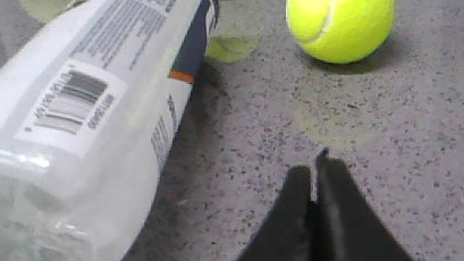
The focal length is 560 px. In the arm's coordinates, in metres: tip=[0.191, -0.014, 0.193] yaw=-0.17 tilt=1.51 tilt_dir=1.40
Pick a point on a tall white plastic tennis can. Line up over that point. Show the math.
Tall white plastic tennis can: pixel (95, 100)
Going straight down, the gripper lands: below the image
Error right in the image ≈ -0.077 m
Error up in the image ≈ 0.079 m
Image right, in the arm's axes = (cos(yaw), sin(yaw)) = (cos(-0.17), sin(-0.17)) = (0.986, -0.169)
Image up, in the arm's axes = (-sin(yaw), cos(yaw)) = (0.169, 0.986)
Move = error right × image right + error up × image up = -0.077 × (0.986, -0.169) + 0.079 × (0.169, 0.986) = (-0.063, 0.091) m
Target = tip + move = (0.191, -0.014) + (-0.063, 0.091) = (0.128, 0.077) m
Length of the move = √((-0.063)² + 0.091²) = 0.111 m
Lined up before moving (within 0.02 m)? 0.111 ≥ 0.02, so no
